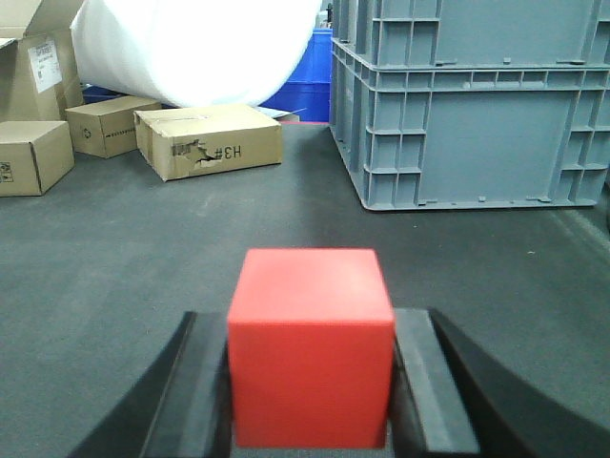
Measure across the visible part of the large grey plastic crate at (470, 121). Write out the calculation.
Real size: about 22.9 cm
Edge pixels: (467, 207), (473, 70)
Size in pixels = sqrt((473 - 467)^2 + (207 - 70)^2) = 137 px
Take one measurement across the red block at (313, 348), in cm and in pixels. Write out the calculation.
Real size: about 3.2 cm
Edge pixels: (229, 348), (392, 348)
Size in pixels = 392 - 229 = 163 px
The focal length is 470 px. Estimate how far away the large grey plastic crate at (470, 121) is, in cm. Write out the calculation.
Distance = focal length * real size / size in pixels = 470 * 22.9 / 137 = 78.6 cm
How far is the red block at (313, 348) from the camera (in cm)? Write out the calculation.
Distance = focal length * real size / size in pixels = 470 * 3.2 / 163 = 9.2 cm
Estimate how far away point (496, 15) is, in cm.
69.5
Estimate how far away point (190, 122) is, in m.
1.016
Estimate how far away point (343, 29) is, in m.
1.075
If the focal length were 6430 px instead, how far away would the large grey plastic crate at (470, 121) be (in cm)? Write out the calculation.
Distance = focal length * real size / size in pixels = 6430 * 22.9 / 137 = 1074.8 cm
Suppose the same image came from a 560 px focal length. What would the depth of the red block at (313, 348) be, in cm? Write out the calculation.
Distance = focal length * real size / size in pixels = 560 * 3.2 / 163 = 11.0 cm
